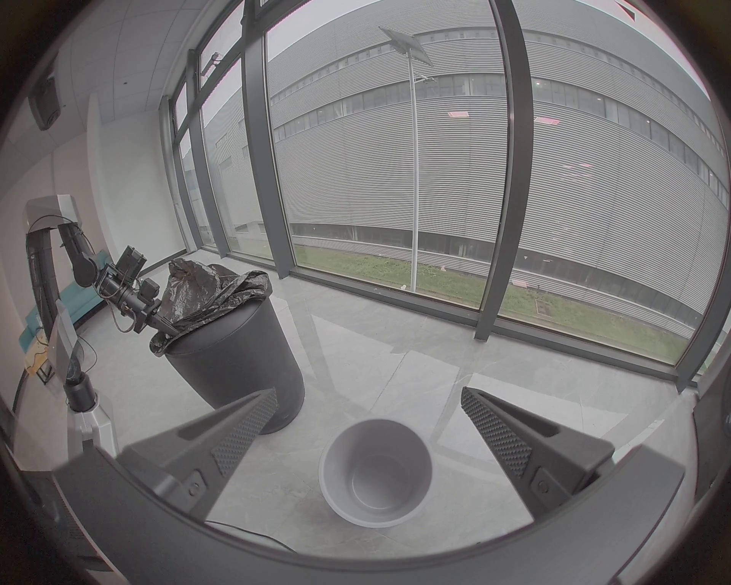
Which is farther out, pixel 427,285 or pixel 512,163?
pixel 427,285
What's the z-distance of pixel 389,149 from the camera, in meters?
about 0.78 metres
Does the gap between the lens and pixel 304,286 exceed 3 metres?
no
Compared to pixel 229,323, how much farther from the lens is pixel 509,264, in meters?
about 0.26 metres
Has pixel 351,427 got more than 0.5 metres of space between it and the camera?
no
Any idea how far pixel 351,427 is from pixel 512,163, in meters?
about 0.88 metres
